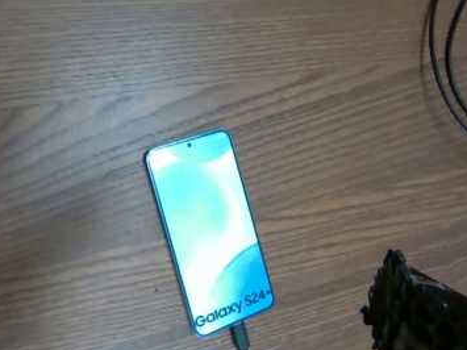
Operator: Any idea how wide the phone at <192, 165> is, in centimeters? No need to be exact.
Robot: 8 centimeters, roughly.
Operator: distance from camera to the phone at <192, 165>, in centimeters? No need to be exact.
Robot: Around 35 centimeters.
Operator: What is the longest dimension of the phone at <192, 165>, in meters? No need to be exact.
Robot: It's 0.16 meters long.
